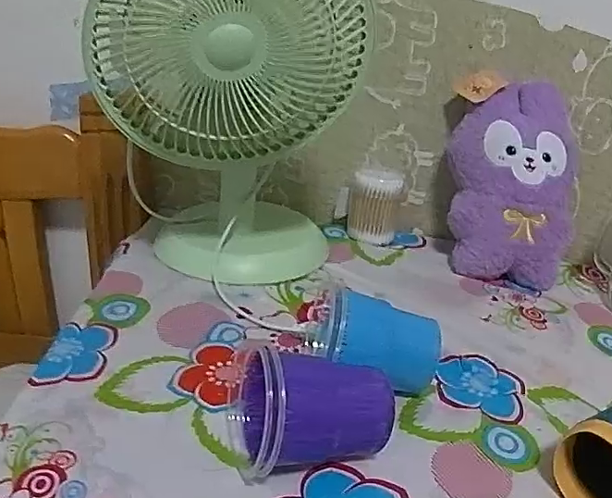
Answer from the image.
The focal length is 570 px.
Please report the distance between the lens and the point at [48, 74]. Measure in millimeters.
~590 millimeters.
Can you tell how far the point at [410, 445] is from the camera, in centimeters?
~33.4 centimeters.
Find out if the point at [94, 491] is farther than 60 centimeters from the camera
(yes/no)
No.
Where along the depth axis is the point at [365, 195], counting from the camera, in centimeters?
~60.2 centimeters.
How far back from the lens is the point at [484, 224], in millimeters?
~549 millimeters.
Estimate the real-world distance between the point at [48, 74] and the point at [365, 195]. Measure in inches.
~15.1 inches.
